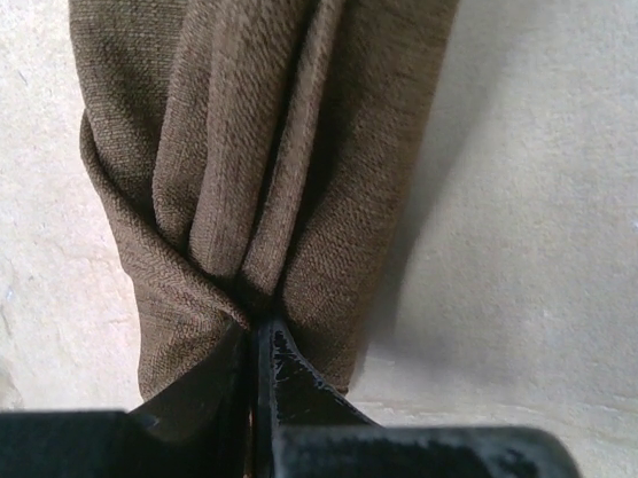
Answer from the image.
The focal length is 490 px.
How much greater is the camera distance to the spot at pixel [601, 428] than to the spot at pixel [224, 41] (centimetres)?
around 2.3 cm
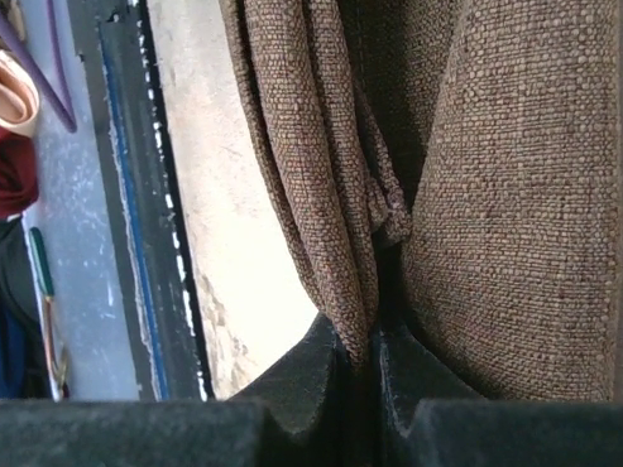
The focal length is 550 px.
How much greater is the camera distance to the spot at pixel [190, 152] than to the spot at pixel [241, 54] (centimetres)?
around 15.6 cm
